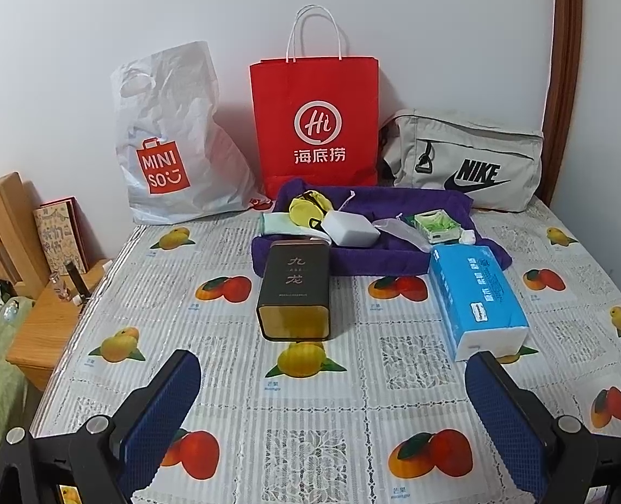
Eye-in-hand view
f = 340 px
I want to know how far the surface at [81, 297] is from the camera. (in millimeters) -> 691 mm
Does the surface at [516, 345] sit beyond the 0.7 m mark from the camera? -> no
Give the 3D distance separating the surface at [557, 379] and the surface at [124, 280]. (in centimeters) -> 64.3 cm
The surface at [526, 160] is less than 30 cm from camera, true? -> no
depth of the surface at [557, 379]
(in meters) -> 0.299 m
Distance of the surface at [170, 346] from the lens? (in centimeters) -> 38.7 cm
